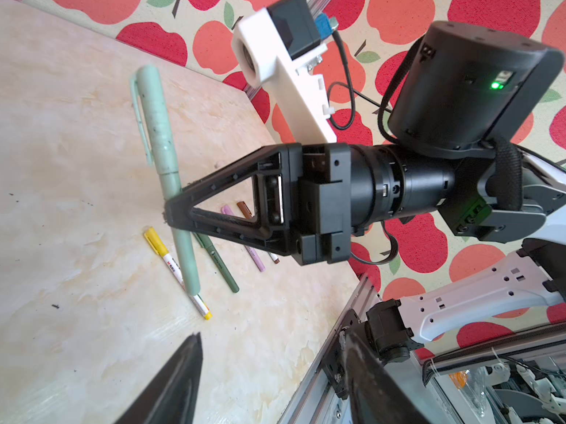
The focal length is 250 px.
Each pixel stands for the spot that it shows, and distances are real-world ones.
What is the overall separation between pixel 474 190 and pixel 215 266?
1.102ft

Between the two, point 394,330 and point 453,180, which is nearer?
point 453,180

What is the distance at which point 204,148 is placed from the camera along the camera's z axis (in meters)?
0.52

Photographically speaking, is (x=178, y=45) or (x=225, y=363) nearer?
(x=225, y=363)

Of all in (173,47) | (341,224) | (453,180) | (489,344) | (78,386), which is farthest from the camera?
(489,344)

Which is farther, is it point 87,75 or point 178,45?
point 178,45

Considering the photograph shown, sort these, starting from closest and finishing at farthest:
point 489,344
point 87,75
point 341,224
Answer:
point 341,224, point 87,75, point 489,344

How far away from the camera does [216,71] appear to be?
29.99 inches

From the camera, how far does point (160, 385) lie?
6.8cm

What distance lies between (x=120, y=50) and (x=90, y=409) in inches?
22.43

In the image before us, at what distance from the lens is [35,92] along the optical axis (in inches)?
12.32

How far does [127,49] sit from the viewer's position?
1.638ft

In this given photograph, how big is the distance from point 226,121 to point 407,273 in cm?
66.1

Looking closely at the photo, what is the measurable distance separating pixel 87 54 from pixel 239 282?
1.516 feet

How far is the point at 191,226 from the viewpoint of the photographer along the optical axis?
5.96 inches

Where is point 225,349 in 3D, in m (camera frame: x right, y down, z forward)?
(-0.079, 0.173, 0.333)

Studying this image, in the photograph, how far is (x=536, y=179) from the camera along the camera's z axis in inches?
7.68

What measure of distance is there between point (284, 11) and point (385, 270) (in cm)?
76.0

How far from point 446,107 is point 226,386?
351 millimetres

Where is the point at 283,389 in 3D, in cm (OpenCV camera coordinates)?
(0.0, 24.4, 36.8)

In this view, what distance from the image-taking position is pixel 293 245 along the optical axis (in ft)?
0.50

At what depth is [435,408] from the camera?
673mm

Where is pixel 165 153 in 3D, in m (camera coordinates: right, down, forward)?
(-0.070, -0.033, 0.141)
